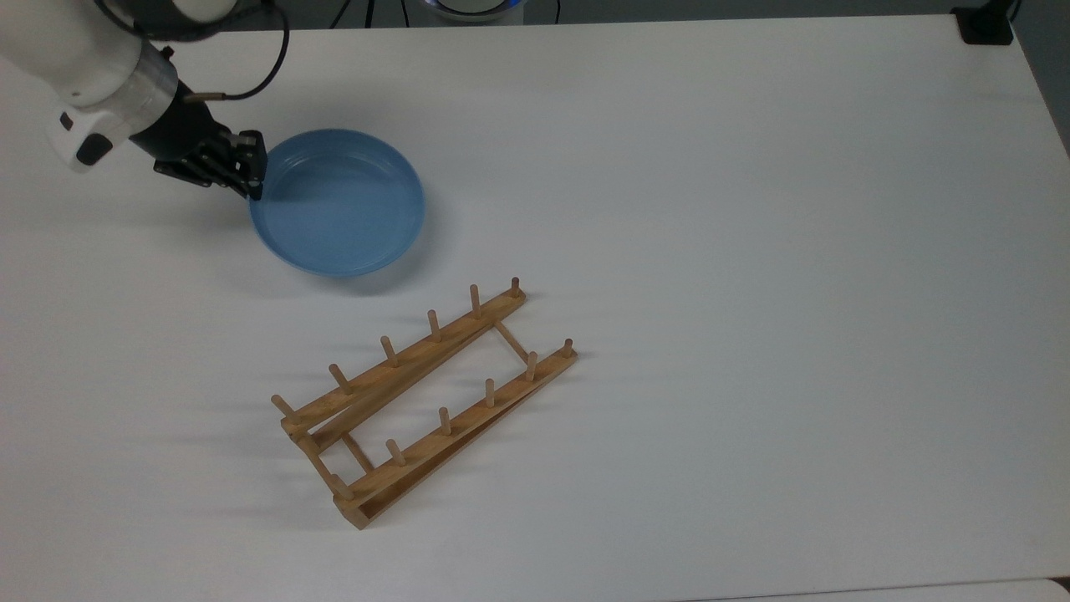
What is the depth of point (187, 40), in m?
0.60
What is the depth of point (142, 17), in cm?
56.8
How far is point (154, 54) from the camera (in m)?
0.67
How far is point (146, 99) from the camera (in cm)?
66.2
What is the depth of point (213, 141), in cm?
75.0
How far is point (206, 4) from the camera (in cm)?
57.5
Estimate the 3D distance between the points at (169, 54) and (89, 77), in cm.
8.8
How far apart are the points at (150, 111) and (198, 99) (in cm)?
6.8
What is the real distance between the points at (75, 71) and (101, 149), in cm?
8.2
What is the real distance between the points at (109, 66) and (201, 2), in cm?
12.0
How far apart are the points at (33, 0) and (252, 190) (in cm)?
30.4
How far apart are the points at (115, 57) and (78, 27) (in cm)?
4.0
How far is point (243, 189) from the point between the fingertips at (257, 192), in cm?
2.1
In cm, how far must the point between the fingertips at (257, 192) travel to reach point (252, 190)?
2.6
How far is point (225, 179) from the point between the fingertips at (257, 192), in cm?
5.1
